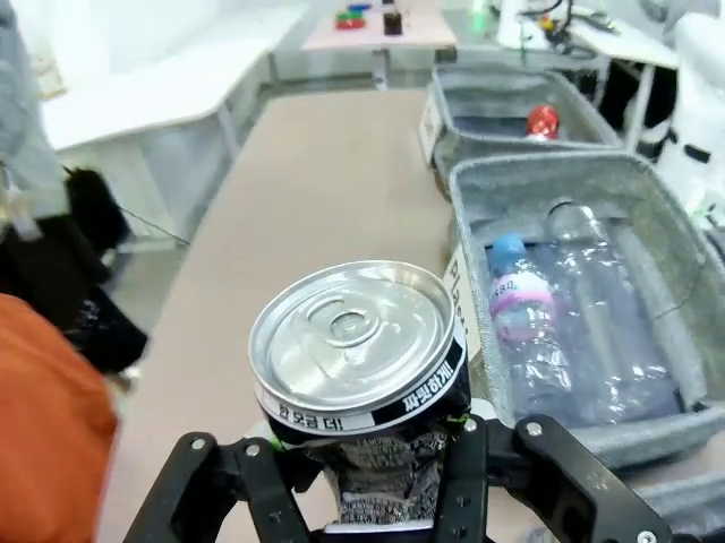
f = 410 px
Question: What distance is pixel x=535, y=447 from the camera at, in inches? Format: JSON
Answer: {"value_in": 3.6}

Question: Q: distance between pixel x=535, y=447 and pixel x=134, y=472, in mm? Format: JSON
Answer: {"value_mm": 342}

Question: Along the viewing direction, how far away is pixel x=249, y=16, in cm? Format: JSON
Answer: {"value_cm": 216.2}

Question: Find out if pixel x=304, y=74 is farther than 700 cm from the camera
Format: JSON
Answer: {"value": false}

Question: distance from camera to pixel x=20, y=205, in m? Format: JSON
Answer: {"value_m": 0.608}

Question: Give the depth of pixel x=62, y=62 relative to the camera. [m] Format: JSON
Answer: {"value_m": 1.201}

